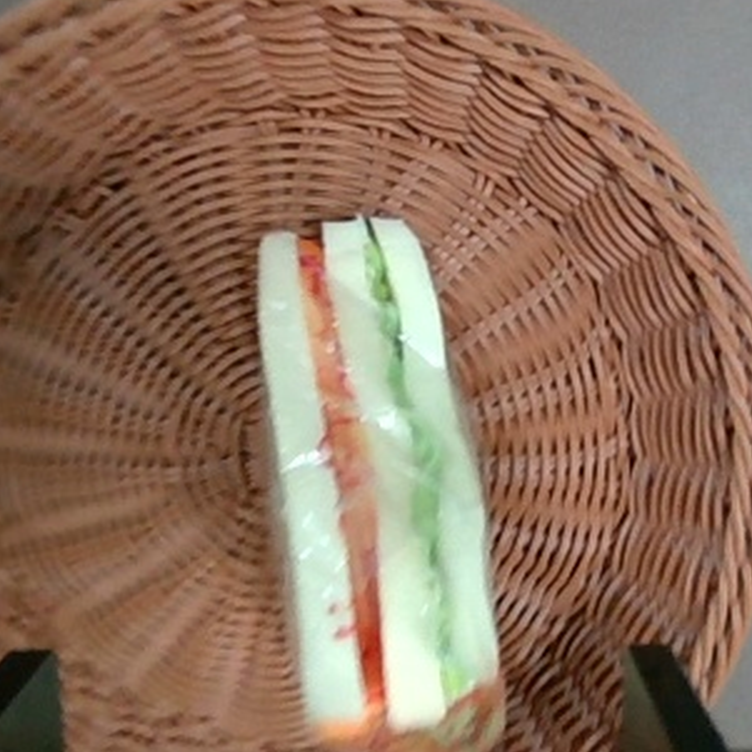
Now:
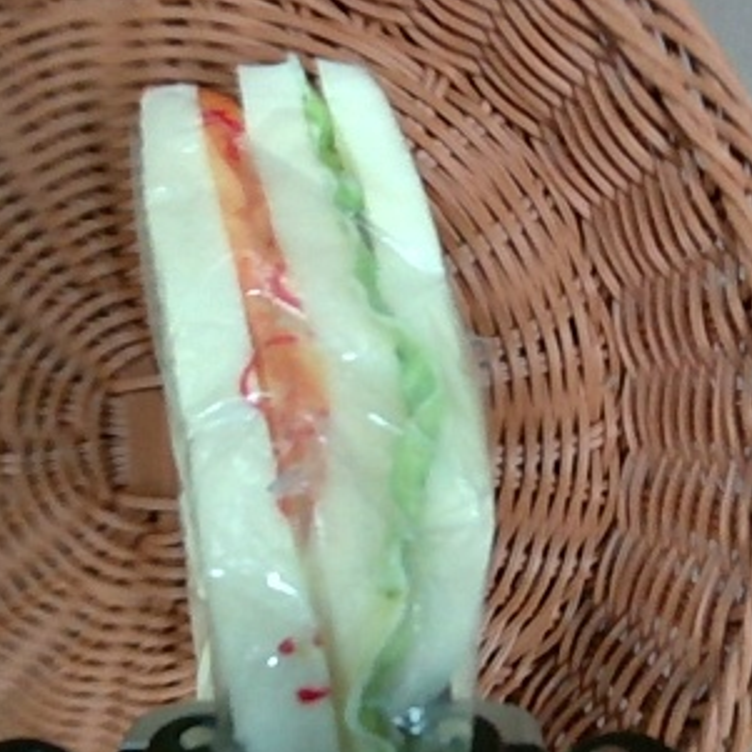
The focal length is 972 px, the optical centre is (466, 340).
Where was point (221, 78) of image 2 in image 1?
[324, 185]
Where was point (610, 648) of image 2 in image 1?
[624, 606]
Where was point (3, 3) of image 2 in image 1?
[163, 134]
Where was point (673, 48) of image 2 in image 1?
[660, 173]
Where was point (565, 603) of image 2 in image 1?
[590, 574]
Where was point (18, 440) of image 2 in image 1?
[178, 457]
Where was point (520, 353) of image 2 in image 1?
[552, 385]
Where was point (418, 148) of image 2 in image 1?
[473, 234]
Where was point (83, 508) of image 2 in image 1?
[226, 506]
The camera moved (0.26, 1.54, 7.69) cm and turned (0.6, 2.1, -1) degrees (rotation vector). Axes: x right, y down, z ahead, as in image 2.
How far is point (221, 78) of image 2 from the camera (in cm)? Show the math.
Same point in image 1: (324, 185)
Lens distortion: small
With the camera's turn undone = (324, 185) rotated by (-0.6, -2.1, 1) degrees = (290, 192)
Shift in y = 192 - 78 = 114 px
Pixels from centre = 192 - 340 = -148 px
Depth = (focal length * move down - pixels from centre * move ahead) / shift = (972 * 1.54 - (-148) * 7.69) / 114 = (1496.88 - (-1138.12)) / 114 = 2635 / 114 = 23.1 cm
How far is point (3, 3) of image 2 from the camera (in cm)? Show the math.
Same point in image 1: (163, 134)
Lens distortion: small
With the camera's turn undone = (163, 134) rotated by (-0.6, -2.1, 1) degrees = (128, 137)
Shift in y = 137 - 3 = 134 px
Pixels from centre = 137 - 340 = -203 px
Depth = (focal length * move down - pixels from centre * move ahead) / shift = (972 * 1.54 - (-203) * 7.69) / 134 = (1496.88 - (-1561.07)) / 134 = 3057.95 / 134 = 22.8 cm
